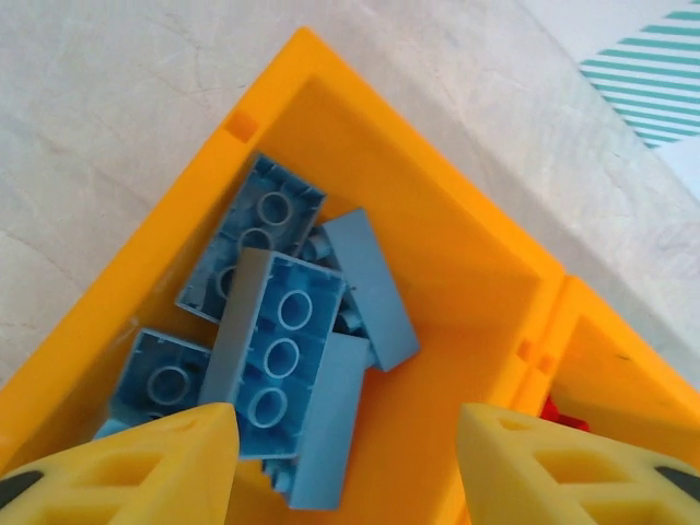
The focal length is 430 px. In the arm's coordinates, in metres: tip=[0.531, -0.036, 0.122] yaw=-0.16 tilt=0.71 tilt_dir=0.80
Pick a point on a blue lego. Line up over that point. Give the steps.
Blue lego: at (280, 311)
Spot straight below the gripper: (273, 388)
Error right in the picture ≈ 0.002 m
Error up in the picture ≈ 0.025 m
Picture right, in the arm's axes = (cos(yaw), sin(yaw)) = (cos(-0.16), sin(-0.16)) = (0.987, -0.159)
Picture up, in the arm's axes = (-sin(yaw), cos(yaw)) = (0.159, 0.987)
Move = error right × picture right + error up × picture up = 0.002 × (0.987, -0.159) + 0.025 × (0.159, 0.987) = (0.006, 0.024) m
Target = tip + move = (0.531, -0.036) + (0.006, 0.024) = (0.537, -0.012) m
Length of the move = √(0.006² + 0.024²) = 0.025 m
Already lined up (within 0.02 m)? 0.025 ≥ 0.02, so no
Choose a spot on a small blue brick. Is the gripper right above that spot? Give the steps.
Small blue brick: at (343, 245)
Spot straight below the gripper: (273, 388)
Error right in the picture ≈ 0.030 m
Error up in the picture ≈ 0.049 m
Picture right, in the arm's axes = (cos(yaw), sin(yaw)) = (cos(-0.16), sin(-0.16)) = (0.987, -0.159)
Picture up, in the arm's axes = (-sin(yaw), cos(yaw)) = (0.159, 0.987)
Move = error right × picture right + error up × picture up = 0.030 × (0.987, -0.159) + 0.049 × (0.159, 0.987) = (0.037, 0.044) m
Target = tip + move = (0.531, -0.036) + (0.037, 0.044) = (0.568, 0.008) m
Length of the move = √(0.037² + 0.044²) = 0.057 m
Lined up (within 0.02 m)? 0.057 ≥ 0.02, so no
